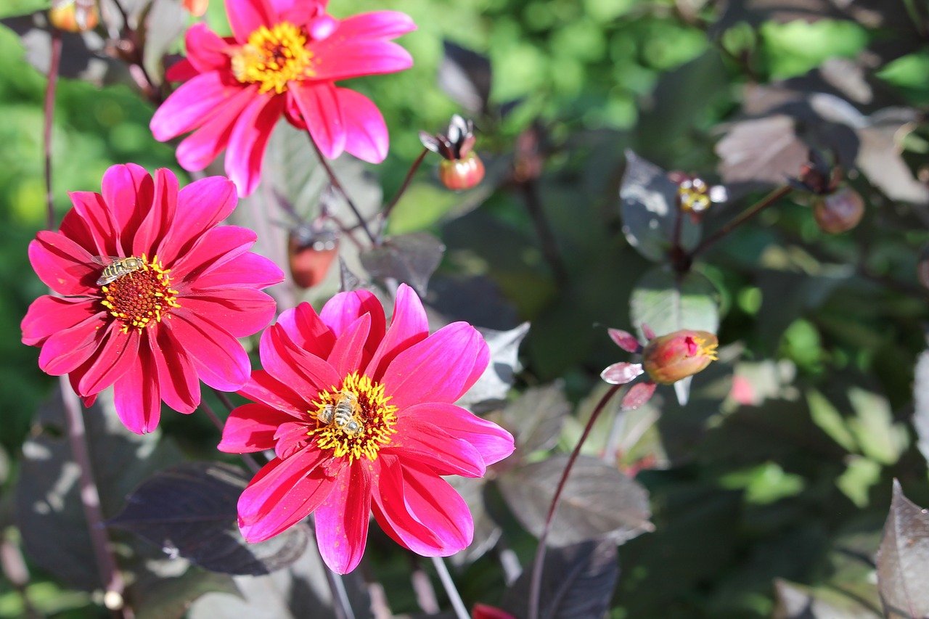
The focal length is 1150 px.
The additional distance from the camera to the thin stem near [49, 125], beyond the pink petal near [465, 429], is 95 millimeters.
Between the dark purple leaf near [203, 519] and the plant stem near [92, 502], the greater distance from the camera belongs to the plant stem.
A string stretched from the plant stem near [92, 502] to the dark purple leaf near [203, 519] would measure 83 millimeters.
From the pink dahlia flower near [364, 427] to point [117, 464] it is 185 millimeters.
